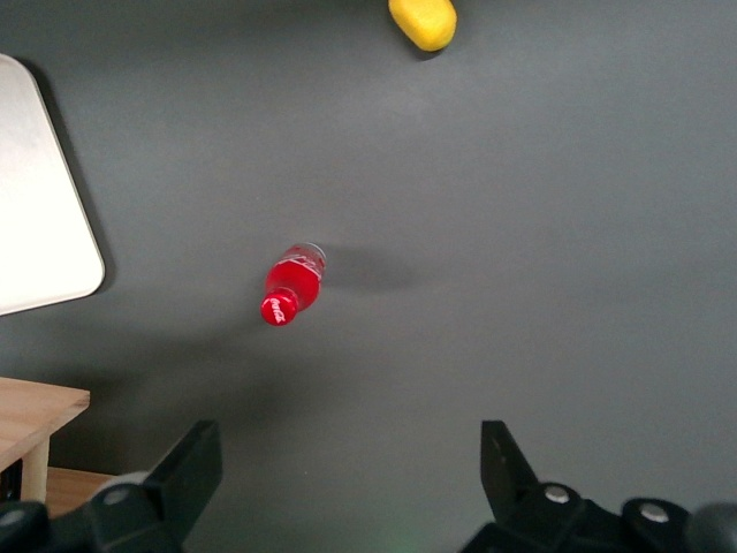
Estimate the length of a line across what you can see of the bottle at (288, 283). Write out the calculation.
Physical span ≈ 4.8 cm
Opposite edges: (266, 278), (318, 290)
Apparent span = sqrt((318 - 266)^2 + (290 - 278)^2) = 53 px
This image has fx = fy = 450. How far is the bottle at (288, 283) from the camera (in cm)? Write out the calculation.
Distance from the camera = focal length * physical span / apparent span = 450 * 4.8 / 53 = 40.8 cm
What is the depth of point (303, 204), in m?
0.520
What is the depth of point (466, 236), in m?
0.539
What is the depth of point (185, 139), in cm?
49.7
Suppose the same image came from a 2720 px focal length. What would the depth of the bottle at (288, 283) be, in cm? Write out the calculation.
Distance from the camera = focal length * physical span / apparent span = 2720 * 4.8 / 53 = 246.3 cm
